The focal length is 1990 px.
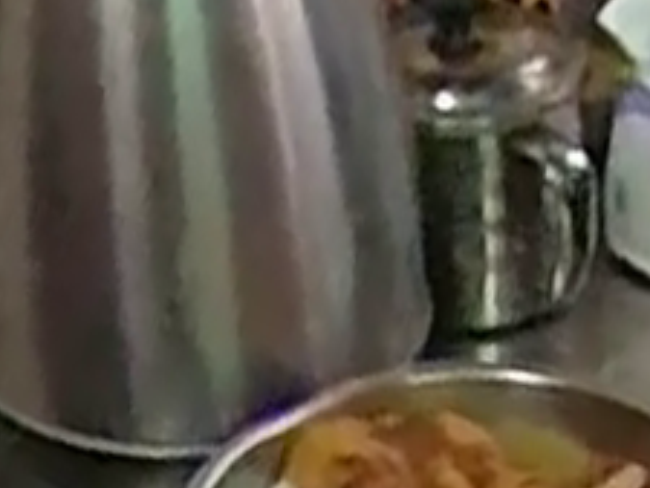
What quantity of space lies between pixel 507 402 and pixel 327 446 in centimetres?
6.4

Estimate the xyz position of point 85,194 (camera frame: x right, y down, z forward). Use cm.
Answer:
(-7.6, -1.6, 63.0)

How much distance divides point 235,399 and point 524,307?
0.173 metres

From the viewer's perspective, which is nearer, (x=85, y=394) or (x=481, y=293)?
(x=85, y=394)

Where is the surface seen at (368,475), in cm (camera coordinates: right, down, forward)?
(1.2, 6.6, 57.5)

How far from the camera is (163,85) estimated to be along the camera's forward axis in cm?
61.0

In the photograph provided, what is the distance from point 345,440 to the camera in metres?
0.597

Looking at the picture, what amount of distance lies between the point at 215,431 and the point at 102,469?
0.039 m

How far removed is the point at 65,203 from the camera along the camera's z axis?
630 millimetres

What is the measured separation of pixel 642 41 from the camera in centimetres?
80.7

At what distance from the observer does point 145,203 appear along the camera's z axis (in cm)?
63.0

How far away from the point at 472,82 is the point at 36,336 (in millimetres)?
211

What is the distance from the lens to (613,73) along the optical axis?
29.95 inches

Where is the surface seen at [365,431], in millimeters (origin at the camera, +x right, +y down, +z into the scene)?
(12, 56, 600)

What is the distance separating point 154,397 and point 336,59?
12.4cm

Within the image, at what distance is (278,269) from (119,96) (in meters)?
0.075

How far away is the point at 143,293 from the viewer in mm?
637

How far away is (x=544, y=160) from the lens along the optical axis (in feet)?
2.377

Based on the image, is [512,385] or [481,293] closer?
[512,385]

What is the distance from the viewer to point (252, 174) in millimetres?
627
